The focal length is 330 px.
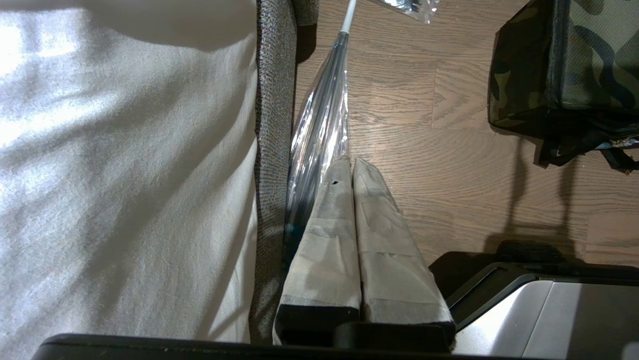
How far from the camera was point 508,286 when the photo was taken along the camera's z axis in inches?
14.75

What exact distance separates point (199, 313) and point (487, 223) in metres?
0.593

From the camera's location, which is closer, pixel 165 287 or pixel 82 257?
pixel 82 257

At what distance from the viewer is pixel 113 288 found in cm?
11.6

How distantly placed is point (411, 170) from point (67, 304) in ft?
1.936

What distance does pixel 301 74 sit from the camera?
0.635 metres

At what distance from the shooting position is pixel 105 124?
0.107 meters

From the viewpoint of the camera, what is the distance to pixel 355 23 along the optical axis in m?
0.621

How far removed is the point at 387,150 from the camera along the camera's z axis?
24.66 inches

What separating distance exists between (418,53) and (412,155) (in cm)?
19.6

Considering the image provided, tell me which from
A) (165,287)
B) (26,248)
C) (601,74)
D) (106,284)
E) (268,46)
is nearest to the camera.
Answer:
(26,248)

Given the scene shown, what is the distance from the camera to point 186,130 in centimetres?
16.0

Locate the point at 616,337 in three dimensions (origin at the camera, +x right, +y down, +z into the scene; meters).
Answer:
(0.339, 0.171, 0.365)

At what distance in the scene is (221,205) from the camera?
22.0cm

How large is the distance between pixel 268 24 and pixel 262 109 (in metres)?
0.082

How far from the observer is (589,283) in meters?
0.364

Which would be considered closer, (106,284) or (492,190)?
(106,284)

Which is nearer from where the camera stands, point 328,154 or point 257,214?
point 257,214

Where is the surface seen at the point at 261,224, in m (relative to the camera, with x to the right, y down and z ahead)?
(-0.059, 0.040, 0.338)

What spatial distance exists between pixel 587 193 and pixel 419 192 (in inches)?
12.70

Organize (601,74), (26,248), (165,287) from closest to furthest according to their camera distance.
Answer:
(26,248) → (165,287) → (601,74)

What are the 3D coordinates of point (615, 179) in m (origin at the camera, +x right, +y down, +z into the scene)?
(0.570, -0.013, 0.612)

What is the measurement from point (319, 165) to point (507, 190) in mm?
367
